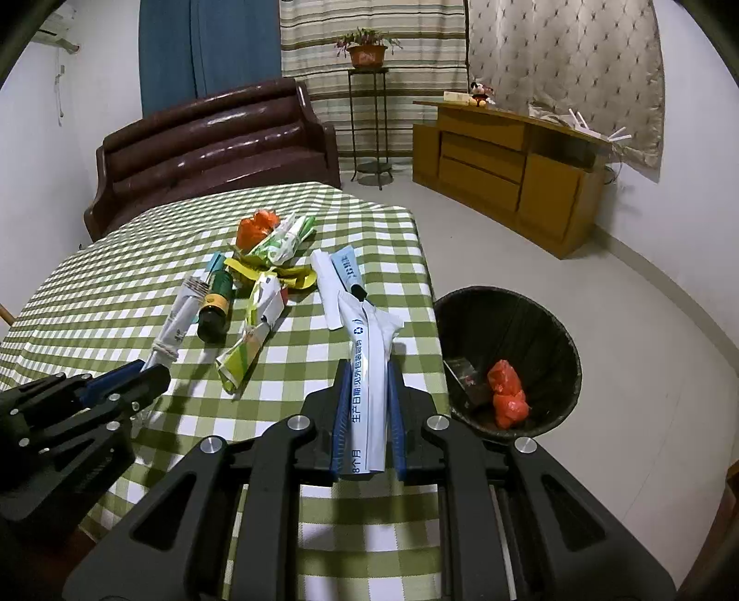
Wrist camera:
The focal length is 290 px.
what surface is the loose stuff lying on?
a green and white checked tablecloth
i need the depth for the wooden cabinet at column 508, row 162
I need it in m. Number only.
1.3
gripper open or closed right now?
closed on a white wrapper
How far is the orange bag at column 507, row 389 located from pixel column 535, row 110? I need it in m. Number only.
1.9
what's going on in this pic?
A robot gripper holds a white wrapper with blue print in a living room, with more litter lying nearby and a black bin to the right.
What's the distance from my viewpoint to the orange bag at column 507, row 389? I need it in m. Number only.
0.3
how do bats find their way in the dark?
Most bats use echolocation, making calls and listening for the echoes.
